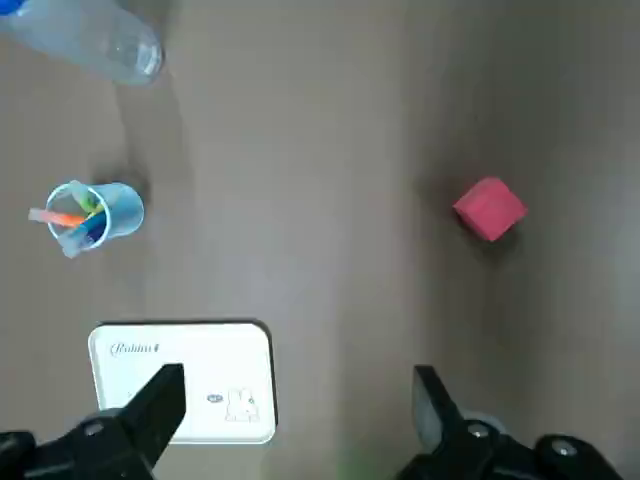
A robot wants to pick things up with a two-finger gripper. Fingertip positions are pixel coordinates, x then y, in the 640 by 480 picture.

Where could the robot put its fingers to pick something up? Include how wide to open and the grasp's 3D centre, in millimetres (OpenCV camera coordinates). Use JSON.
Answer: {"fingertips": [[483, 240], [494, 177]], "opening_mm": 90, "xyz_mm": [236, -51, 546]}

